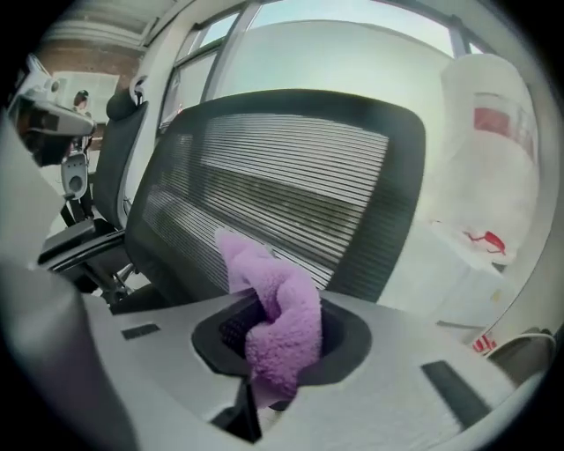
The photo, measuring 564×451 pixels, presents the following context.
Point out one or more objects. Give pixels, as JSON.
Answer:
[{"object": "fluffy purple cloth", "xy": [277, 316]}]

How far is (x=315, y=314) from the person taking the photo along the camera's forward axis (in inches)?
2.51
